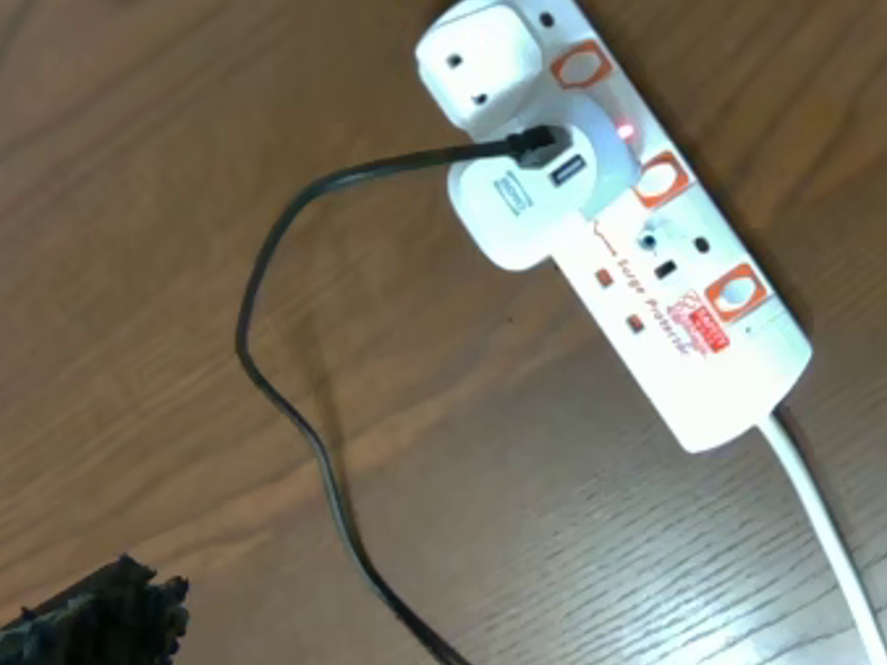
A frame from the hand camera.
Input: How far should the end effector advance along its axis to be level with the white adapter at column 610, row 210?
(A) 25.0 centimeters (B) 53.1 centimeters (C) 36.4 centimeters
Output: A
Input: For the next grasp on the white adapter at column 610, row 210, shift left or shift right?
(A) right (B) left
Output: A
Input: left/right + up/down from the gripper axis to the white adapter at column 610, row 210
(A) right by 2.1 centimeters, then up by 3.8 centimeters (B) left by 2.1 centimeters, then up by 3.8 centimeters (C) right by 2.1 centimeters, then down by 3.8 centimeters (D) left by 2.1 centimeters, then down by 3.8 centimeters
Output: C
